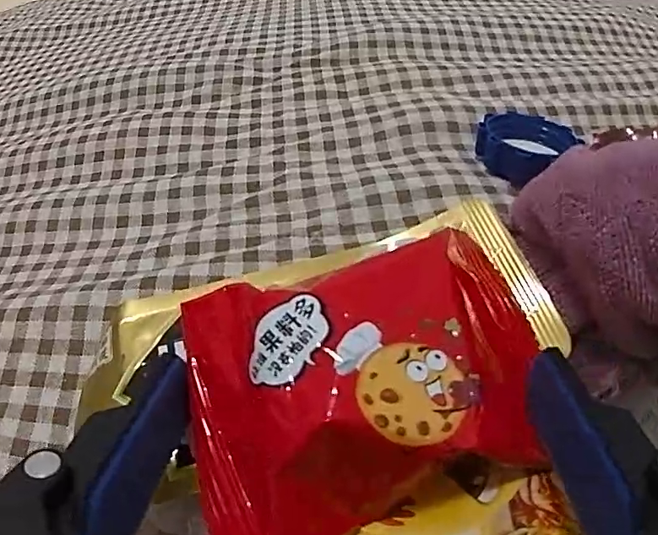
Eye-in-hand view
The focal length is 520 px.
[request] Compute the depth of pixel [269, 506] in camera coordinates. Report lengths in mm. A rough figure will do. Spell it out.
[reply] Ninety-three millimetres.
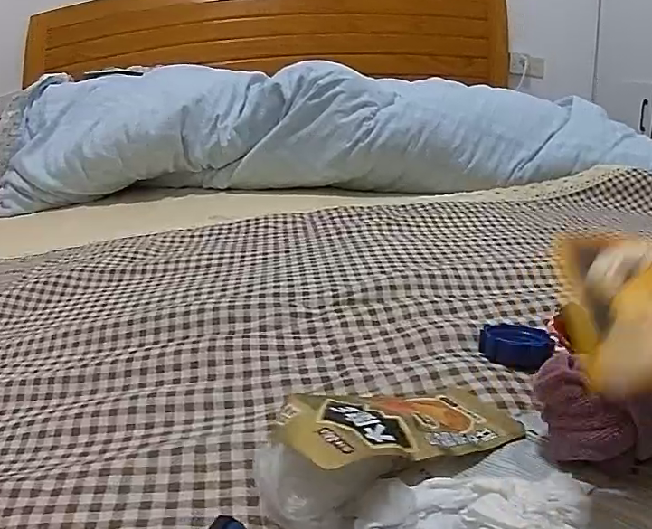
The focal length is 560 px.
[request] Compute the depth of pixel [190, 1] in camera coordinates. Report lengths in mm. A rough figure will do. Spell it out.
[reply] One thousand seven hundred eighty-eight millimetres.
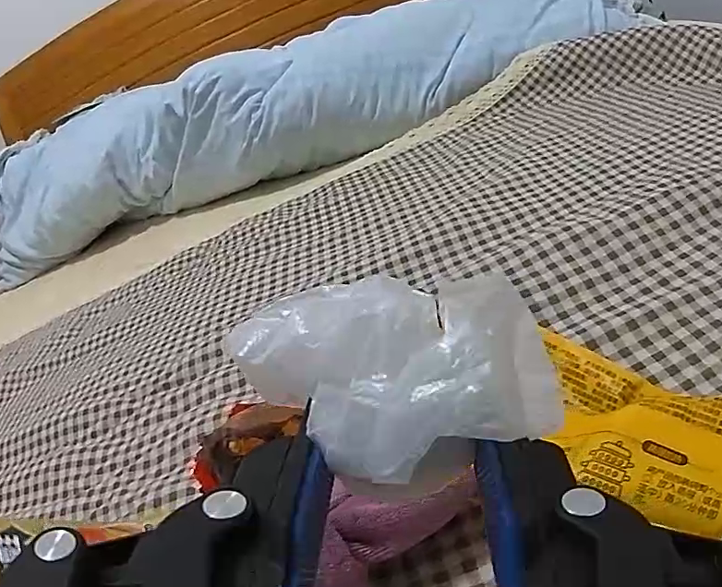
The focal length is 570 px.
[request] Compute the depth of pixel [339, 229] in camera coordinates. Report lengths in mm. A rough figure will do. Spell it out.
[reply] Five hundred ninety-seven millimetres.
